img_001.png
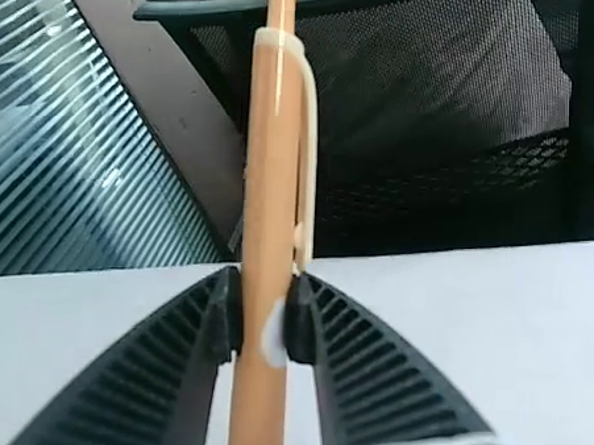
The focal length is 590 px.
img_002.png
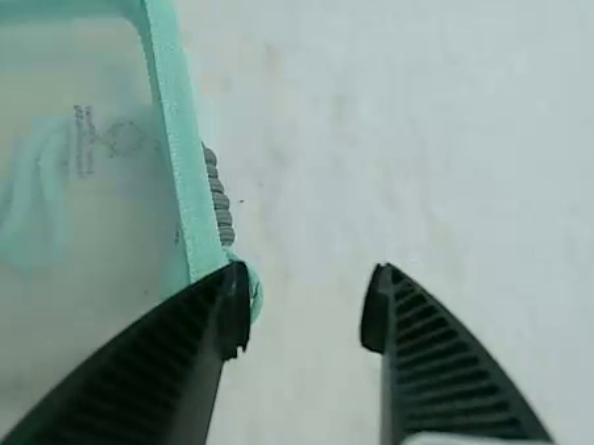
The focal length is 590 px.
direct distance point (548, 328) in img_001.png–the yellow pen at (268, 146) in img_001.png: 34 centimeters
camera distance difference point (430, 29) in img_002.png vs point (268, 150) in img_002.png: 3 centimeters
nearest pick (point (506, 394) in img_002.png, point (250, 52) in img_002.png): point (506, 394) in img_002.png
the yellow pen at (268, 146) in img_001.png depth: 13 centimeters
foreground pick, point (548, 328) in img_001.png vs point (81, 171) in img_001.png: point (548, 328) in img_001.png
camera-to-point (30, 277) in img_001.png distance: 61 centimeters
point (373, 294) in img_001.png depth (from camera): 47 centimeters
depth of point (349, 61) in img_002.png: 24 centimeters
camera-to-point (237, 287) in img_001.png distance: 13 centimeters
